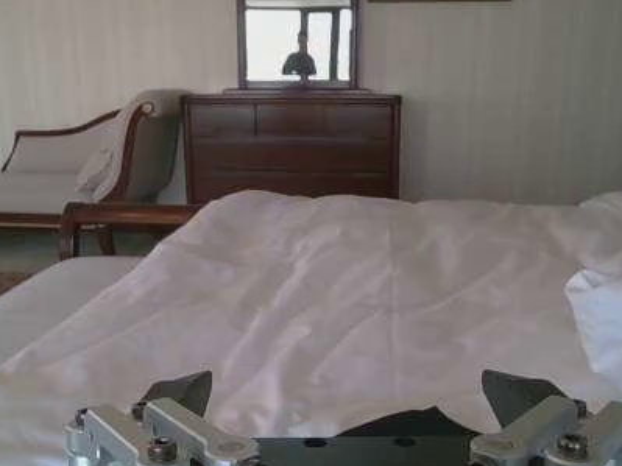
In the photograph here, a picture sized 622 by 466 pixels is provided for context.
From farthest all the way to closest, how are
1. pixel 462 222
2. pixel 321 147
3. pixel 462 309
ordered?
1. pixel 321 147
2. pixel 462 222
3. pixel 462 309

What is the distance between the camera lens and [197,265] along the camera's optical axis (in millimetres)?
1096

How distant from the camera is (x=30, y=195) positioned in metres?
3.134

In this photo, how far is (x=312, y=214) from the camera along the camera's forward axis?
1.542m

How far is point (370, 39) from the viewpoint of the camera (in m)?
3.498

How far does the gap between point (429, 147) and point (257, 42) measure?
1159 millimetres

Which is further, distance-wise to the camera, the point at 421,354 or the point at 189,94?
the point at 189,94

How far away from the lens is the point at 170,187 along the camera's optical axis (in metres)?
3.693

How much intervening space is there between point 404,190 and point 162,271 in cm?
278.6

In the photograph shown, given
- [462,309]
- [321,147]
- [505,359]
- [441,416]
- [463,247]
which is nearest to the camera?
[441,416]

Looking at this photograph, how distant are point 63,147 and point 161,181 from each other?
685mm

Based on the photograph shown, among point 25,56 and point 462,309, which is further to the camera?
point 25,56

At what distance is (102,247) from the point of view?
3.162m

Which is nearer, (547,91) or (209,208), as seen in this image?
(209,208)

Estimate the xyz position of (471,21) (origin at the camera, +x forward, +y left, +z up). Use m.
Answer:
(3.430, -0.895, 1.181)

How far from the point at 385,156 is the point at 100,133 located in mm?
1700

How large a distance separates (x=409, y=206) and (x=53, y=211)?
211.9 centimetres

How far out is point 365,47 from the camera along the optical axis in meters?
3.511

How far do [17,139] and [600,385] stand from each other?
373.1 centimetres

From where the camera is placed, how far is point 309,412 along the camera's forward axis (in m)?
0.637

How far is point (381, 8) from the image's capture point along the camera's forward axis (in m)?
3.454

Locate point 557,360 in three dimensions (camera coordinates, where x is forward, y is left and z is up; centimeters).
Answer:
(74.9, -30.3, -15.8)

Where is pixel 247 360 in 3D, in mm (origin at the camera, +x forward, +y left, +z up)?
(771, 80, -161)
